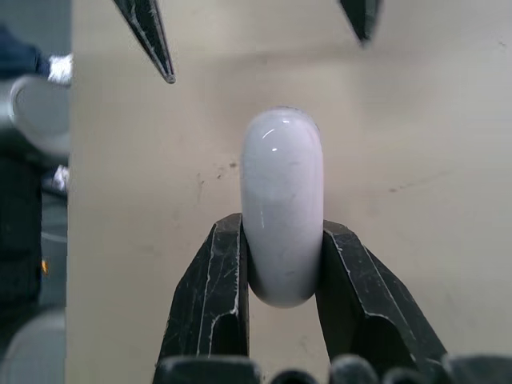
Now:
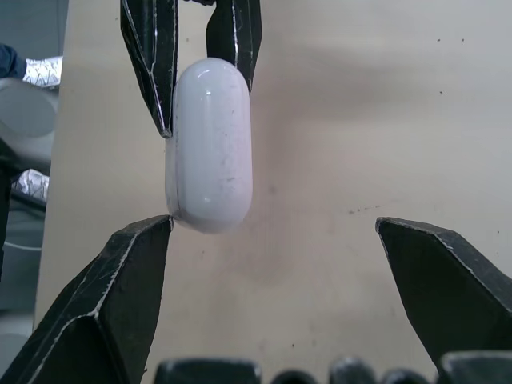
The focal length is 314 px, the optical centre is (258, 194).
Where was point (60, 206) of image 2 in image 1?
[82, 204]
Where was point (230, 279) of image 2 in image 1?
hidden
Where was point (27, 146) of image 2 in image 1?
[52, 144]
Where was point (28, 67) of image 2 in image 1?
[52, 65]
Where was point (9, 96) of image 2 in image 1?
[30, 95]
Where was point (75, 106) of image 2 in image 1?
[89, 97]
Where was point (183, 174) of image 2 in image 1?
moved
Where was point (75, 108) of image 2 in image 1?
[89, 100]
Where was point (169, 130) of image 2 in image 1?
moved
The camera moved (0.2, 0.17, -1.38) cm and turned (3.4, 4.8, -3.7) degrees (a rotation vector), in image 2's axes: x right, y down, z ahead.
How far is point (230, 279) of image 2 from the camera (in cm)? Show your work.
Match in image 1: hidden, so can't triangulate
Depth ≈ 14.9 cm
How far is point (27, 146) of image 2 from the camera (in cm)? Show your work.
Match in image 1: (52, 144)
Lens distortion: small
Without the rotation = (52, 144) rotated by (-3.4, -4.8, 3.7) degrees = (18, 146)
Disparity in x = 18 − 27 = -9 px, too small to triangulate
Depth ≈ 30.9 cm
